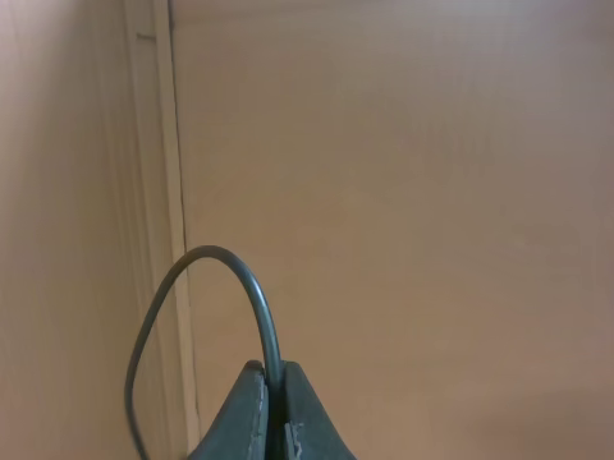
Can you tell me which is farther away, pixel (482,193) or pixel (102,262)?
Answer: pixel (102,262)
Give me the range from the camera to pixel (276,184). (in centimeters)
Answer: 42.1
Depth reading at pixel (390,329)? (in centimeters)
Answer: 40.6
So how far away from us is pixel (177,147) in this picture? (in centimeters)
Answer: 46.6
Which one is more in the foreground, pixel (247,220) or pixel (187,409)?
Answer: pixel (247,220)
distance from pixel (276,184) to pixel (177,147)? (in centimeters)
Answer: 13.5
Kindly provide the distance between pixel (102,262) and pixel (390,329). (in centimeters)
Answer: 31.9
